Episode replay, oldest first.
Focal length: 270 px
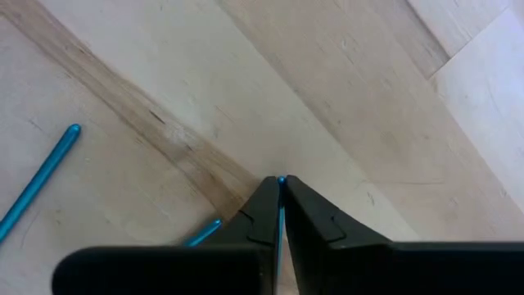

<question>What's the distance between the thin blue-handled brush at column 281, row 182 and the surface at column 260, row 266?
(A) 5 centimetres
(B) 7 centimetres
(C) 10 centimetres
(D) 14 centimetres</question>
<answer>B</answer>
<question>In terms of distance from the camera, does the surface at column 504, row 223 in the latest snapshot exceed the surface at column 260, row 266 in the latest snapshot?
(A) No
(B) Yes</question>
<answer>B</answer>
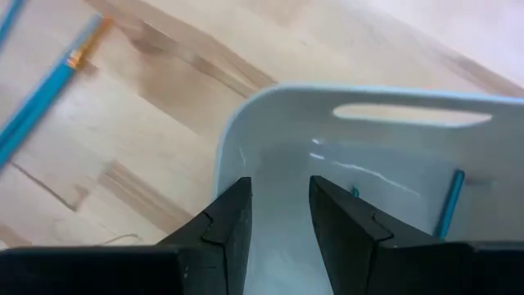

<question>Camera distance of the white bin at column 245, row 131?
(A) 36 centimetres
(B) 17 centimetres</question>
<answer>B</answer>
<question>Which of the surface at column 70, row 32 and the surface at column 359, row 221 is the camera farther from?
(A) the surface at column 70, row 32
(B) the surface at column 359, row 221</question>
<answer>A</answer>
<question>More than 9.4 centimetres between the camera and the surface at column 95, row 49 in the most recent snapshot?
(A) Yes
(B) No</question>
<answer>A</answer>
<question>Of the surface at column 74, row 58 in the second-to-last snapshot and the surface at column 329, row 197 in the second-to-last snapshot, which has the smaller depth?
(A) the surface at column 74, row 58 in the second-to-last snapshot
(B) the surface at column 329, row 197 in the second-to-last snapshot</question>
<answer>A</answer>
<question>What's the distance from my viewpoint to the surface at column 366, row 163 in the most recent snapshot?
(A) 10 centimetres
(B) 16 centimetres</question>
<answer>B</answer>
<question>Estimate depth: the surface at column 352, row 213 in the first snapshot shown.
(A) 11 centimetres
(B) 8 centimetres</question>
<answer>A</answer>
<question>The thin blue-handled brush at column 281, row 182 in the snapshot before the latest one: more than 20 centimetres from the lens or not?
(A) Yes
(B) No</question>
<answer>B</answer>
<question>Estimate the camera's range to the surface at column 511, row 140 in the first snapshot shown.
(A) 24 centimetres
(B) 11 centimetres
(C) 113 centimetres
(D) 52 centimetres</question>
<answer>B</answer>
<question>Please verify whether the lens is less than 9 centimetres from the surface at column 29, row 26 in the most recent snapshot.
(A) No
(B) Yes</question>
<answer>A</answer>
